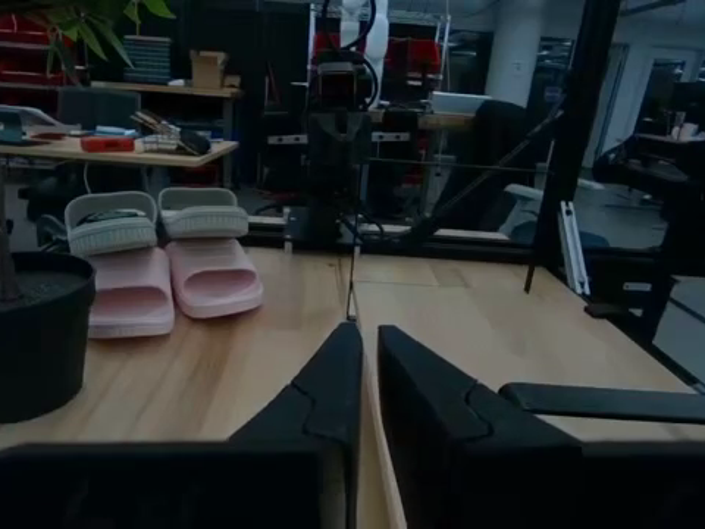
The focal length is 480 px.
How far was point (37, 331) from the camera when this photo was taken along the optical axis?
0.311 metres

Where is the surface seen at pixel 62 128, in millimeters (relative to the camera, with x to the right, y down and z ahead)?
(-1600, -750, 2529)

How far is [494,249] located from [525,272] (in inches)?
2.46

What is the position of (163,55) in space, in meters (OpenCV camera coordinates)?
(-1.994, -2.211, 4.915)

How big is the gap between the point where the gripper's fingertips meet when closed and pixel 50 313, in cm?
29.3

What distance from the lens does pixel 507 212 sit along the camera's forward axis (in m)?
0.899

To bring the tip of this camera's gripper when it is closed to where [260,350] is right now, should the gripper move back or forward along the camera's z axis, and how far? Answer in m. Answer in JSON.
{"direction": "forward", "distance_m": 0.355}

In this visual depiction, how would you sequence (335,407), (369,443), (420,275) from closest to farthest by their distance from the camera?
(335,407) < (369,443) < (420,275)

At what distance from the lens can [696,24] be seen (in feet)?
12.244

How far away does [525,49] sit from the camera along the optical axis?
161.88 inches

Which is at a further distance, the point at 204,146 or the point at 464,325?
the point at 204,146

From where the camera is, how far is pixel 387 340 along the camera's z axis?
3.80 inches

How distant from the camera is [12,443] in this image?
0.318 metres

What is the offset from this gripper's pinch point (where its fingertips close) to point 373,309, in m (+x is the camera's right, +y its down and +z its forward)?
(0.021, 0.034, 0.472)

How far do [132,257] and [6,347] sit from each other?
0.197m

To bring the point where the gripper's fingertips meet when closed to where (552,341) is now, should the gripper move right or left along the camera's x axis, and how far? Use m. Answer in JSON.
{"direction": "right", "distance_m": 0.222}

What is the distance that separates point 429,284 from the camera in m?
0.679

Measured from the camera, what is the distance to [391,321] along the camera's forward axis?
55.6 cm

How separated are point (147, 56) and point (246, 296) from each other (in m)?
5.326

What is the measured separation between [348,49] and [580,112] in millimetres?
354

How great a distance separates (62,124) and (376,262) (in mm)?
2684

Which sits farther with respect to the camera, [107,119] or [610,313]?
[107,119]

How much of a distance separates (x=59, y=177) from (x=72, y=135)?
0.746 ft

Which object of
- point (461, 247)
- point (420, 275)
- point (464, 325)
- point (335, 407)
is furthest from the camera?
point (461, 247)

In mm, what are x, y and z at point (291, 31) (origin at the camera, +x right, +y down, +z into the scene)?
(-614, -2333, 4743)

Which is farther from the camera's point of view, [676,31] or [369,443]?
[676,31]

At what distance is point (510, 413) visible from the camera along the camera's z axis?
67mm
